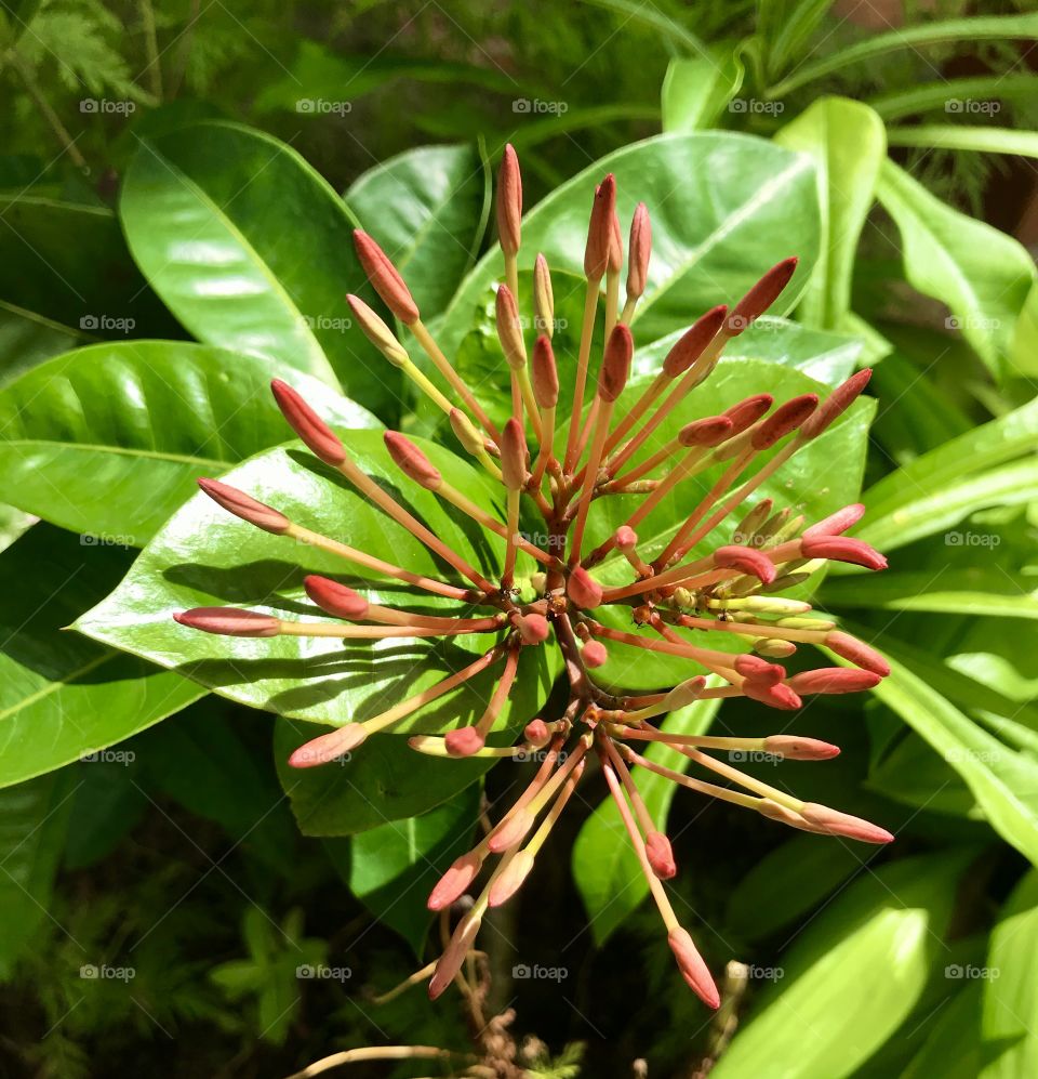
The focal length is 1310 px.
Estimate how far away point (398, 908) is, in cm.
20.9
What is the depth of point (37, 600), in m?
0.193
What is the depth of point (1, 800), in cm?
20.4
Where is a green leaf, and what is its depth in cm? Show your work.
Location: (322, 661)
Opposite edges: (176, 515), (491, 759)
Size in the image = √((491 - 176)² + (759 - 515)²) = 398 px
Physical size ≈ 4.7 cm
Distance = focal length · physical size / size in the image = 1310 · 4.7 / 398 = 15.5 cm
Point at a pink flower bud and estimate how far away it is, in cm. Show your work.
Location: (509, 201)
Opposite edges: (509, 143), (509, 253)
Size in the image = 253 - 143 = 110 px
Physical size ≈ 1.3 cm
Distance = focal length · physical size / size in the image = 1310 · 1.3 / 110 = 15.5 cm
